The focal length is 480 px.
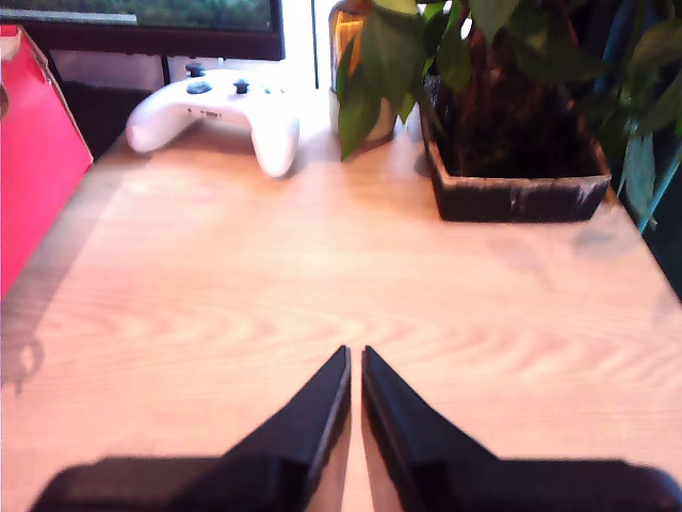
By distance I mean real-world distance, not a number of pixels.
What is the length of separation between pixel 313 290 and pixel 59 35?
0.252m

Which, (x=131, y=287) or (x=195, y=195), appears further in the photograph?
(x=195, y=195)

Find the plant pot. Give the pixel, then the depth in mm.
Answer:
(517, 159), 413 mm

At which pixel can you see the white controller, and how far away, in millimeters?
[218,113], 422 millimeters

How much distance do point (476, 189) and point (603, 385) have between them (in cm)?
15.1

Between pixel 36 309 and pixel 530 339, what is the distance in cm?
31.5

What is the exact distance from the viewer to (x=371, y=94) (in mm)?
395

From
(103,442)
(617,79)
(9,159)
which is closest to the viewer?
(103,442)

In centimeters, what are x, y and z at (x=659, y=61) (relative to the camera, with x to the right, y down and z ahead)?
(17.1, -10.7, 26.6)

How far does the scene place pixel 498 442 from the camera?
0.252 metres

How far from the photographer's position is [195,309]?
317 millimetres

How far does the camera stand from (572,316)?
0.311 meters

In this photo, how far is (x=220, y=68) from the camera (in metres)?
0.472

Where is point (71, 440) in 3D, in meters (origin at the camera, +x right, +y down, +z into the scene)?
(-0.144, 0.096, 0.255)

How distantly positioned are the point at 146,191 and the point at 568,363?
1.127 feet

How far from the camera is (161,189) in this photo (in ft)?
1.346

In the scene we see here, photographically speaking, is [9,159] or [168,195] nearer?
[9,159]

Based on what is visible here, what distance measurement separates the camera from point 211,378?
28.1cm

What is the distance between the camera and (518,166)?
0.411 metres
